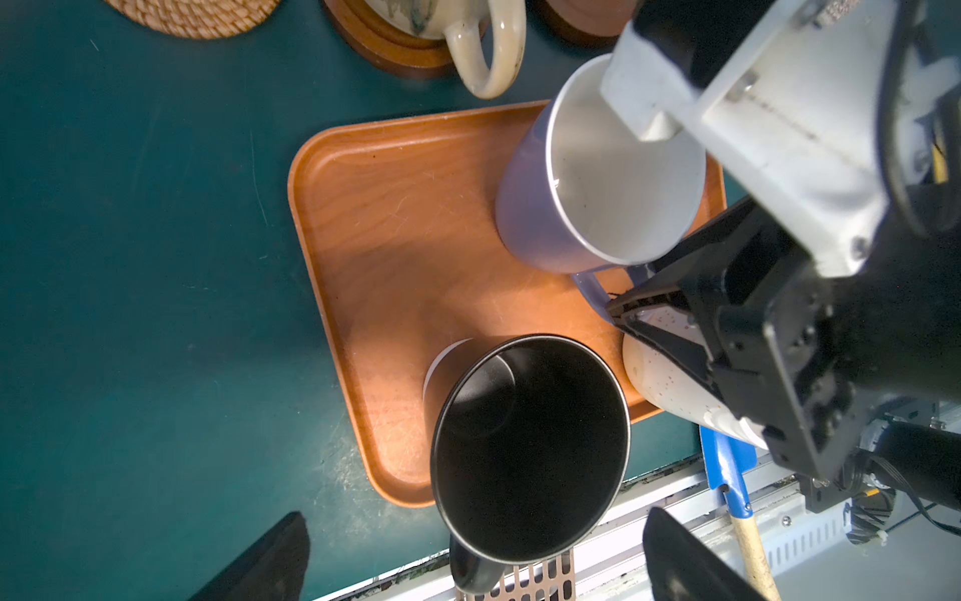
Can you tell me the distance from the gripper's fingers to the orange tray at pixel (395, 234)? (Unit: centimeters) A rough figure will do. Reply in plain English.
Distance from the claw tips to the orange tray at pixel (395, 234) is estimated at 16 centimeters.
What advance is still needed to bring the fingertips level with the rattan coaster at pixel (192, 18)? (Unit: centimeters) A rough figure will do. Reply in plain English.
For the fingertips to be even with the rattan coaster at pixel (192, 18), the arm must advance 16 centimeters.
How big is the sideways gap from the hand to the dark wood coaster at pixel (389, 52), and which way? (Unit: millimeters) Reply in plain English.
To be in line with the dark wood coaster at pixel (389, 52), the fingertips should slide 50 millimeters left.
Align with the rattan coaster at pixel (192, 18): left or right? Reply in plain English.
To line up with the rattan coaster at pixel (192, 18), the gripper must shift left.
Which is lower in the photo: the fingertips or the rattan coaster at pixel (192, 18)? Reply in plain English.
The fingertips are lower in the photo.
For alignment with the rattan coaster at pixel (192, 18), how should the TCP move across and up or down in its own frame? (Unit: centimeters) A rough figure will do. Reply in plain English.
The alignment correction needed for the rattan coaster at pixel (192, 18) in the tool frame is 15 centimeters left and 14 centimeters up.
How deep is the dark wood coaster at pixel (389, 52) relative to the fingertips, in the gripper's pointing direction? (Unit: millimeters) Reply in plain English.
Along the gripper's pointing direction, the dark wood coaster at pixel (389, 52) lies ahead of the fingertips by 174 millimeters.
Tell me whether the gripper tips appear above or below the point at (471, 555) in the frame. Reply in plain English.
In the frame, the gripper tips are above the point at (471, 555).
